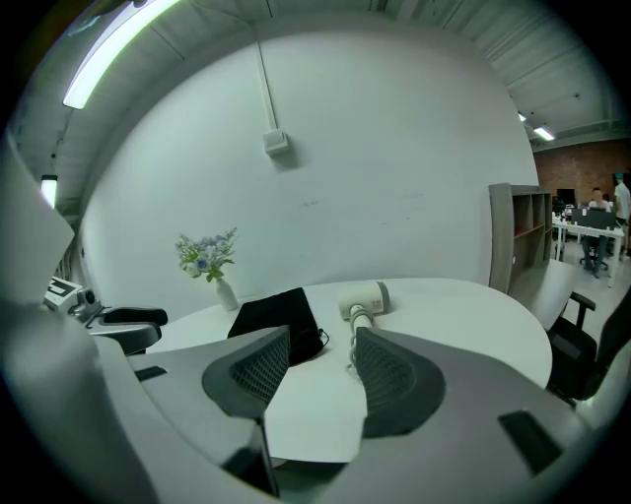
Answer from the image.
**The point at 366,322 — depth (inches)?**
10.5 in.

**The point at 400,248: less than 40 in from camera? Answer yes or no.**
yes

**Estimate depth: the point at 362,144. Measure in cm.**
Its depth is about 52.2 cm.

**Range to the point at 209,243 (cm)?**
44.8 cm or so.

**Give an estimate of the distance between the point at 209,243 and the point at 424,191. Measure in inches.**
The distance is about 35.1 in.

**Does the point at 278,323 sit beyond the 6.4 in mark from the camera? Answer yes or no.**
yes

